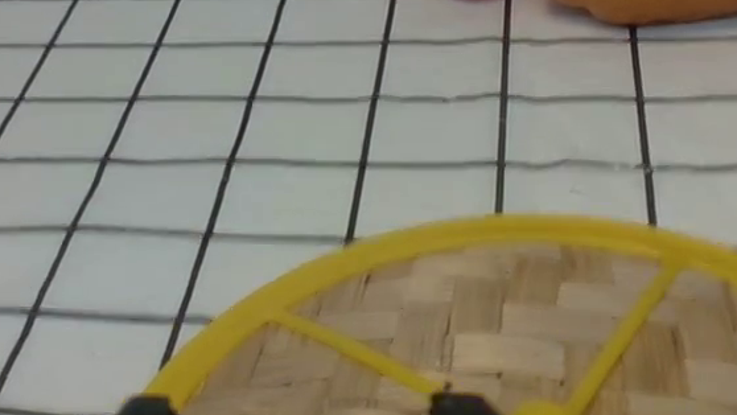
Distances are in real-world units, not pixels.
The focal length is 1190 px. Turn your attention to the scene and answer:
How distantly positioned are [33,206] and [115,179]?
31 millimetres

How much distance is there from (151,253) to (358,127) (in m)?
0.10

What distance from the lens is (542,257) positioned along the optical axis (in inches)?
13.22

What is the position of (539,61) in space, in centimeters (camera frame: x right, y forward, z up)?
(6.6, 46.5, 5.6)

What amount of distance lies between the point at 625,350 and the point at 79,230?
0.652 ft

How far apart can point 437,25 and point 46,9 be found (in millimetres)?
182

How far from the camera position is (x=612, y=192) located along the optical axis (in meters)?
0.40

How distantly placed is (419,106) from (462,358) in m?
0.17

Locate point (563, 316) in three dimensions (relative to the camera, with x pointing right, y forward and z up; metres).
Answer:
(0.050, 0.311, -0.028)

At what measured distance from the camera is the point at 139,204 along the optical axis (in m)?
0.42

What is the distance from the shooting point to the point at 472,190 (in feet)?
1.34

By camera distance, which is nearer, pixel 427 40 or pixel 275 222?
pixel 275 222

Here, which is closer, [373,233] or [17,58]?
[373,233]

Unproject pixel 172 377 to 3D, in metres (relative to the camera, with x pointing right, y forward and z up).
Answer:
(-0.052, 0.317, -0.045)

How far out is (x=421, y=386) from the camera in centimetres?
28.8

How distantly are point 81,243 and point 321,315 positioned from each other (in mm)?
118

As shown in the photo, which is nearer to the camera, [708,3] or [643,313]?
[643,313]

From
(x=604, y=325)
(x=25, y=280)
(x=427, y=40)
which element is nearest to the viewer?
(x=604, y=325)

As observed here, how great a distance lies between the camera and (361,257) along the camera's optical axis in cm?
34.8

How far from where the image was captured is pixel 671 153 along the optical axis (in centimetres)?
41.3

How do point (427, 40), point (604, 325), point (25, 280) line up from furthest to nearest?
1. point (427, 40)
2. point (25, 280)
3. point (604, 325)

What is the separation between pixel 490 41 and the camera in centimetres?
48.0

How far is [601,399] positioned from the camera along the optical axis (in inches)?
11.20
